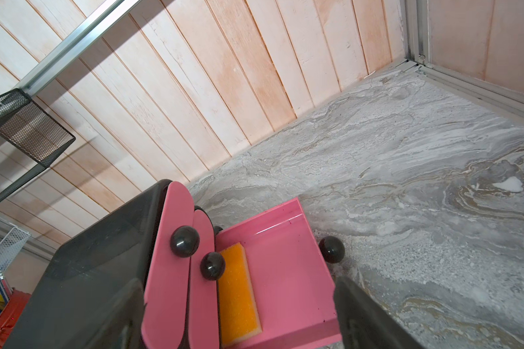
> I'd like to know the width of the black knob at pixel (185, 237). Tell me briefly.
Somewhere near 3.0 cm.
